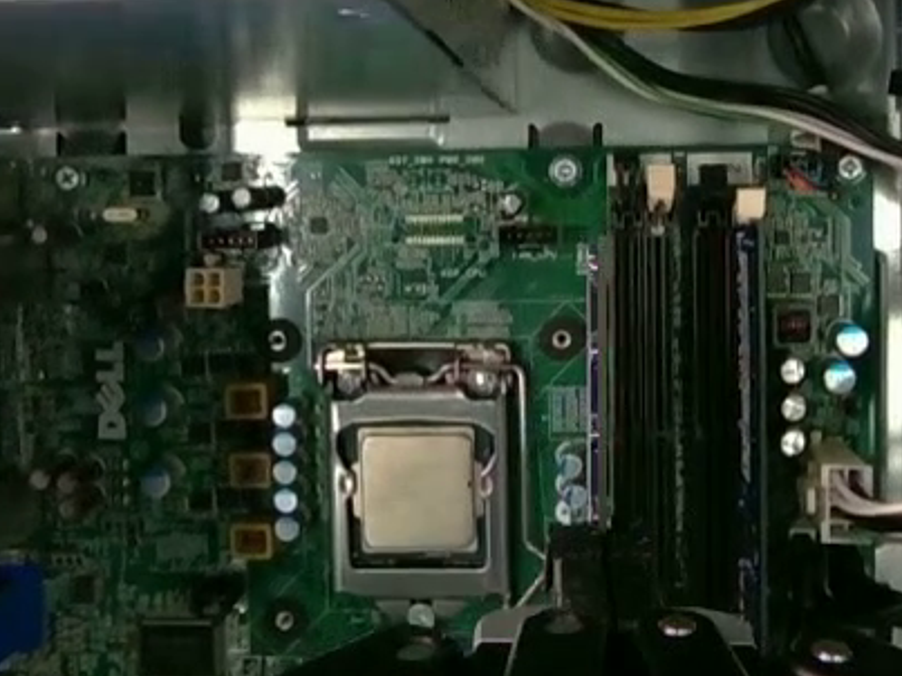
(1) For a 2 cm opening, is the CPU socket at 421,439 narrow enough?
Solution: no
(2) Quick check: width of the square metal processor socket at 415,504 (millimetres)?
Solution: roughly 30 mm
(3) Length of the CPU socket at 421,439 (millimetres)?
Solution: roughly 65 mm
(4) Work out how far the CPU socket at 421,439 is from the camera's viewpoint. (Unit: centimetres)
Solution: roughly 22.5 cm
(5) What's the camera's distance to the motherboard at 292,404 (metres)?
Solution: roughly 0.231 m
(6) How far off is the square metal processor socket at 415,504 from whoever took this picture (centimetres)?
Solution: roughly 22.6 cm
